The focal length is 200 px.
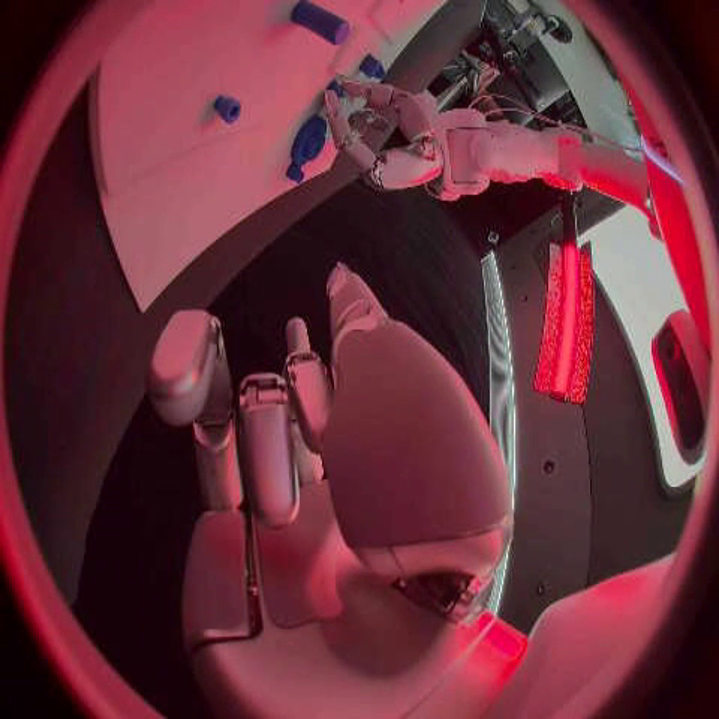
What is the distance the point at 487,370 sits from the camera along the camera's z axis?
1872 millimetres

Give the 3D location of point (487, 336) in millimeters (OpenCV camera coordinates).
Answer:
(1565, -211, 2081)

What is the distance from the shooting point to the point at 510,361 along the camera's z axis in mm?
1761

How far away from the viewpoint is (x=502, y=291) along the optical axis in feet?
7.159

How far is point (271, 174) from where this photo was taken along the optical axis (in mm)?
204

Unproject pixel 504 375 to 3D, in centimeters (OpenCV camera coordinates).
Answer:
(154.2, 13.8, 175.6)

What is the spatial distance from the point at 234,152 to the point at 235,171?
0.076 ft

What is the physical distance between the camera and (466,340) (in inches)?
66.38

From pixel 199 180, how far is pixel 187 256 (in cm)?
7.6

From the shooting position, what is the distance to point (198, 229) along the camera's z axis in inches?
6.03

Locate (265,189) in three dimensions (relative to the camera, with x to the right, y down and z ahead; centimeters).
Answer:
(-11.8, -18.0, 21.7)

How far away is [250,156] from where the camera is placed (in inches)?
5.88

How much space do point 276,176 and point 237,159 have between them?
0.296 feet

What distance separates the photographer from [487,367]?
1888 millimetres

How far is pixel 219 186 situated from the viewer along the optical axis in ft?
0.462
